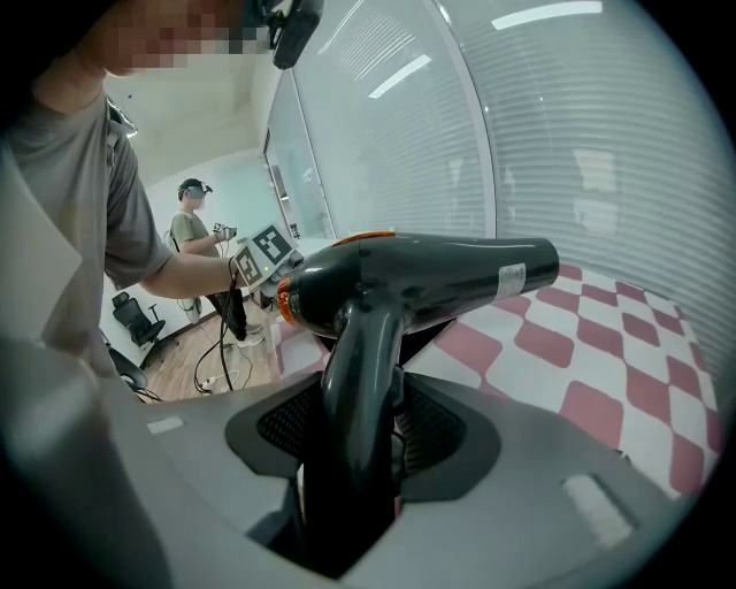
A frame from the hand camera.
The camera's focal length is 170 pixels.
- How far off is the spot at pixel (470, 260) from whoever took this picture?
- 104 mm.
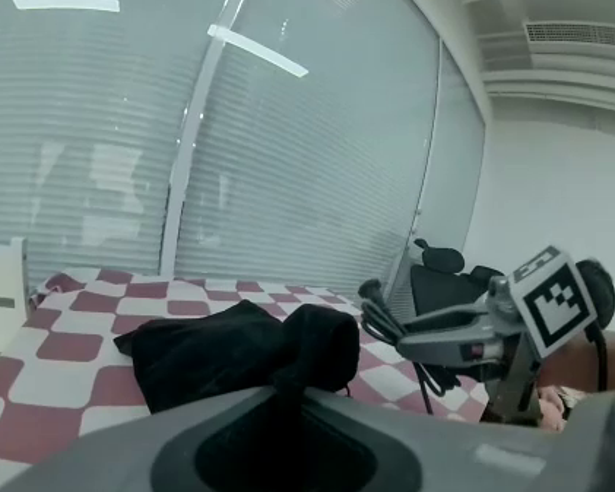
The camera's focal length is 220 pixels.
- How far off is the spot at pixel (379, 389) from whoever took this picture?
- 278 mm.
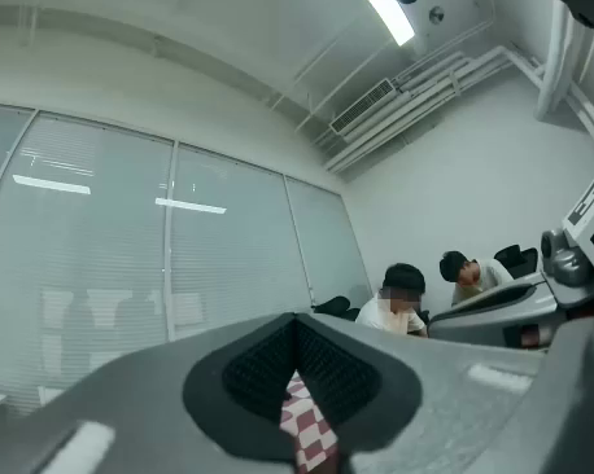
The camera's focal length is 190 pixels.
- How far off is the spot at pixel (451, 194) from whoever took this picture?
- 1823 mm.
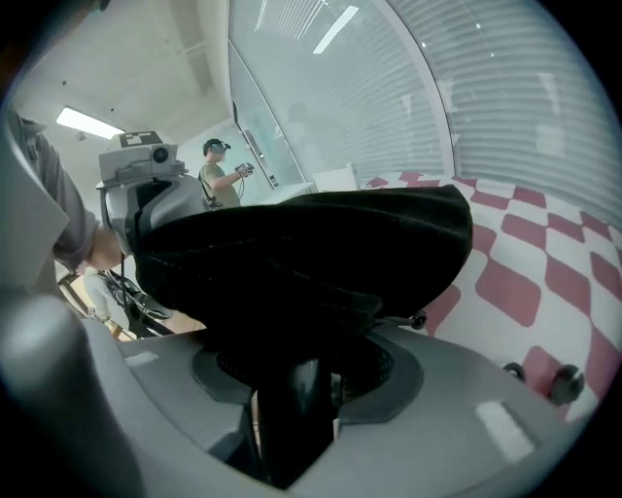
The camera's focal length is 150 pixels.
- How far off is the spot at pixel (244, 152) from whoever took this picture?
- 2509 mm.
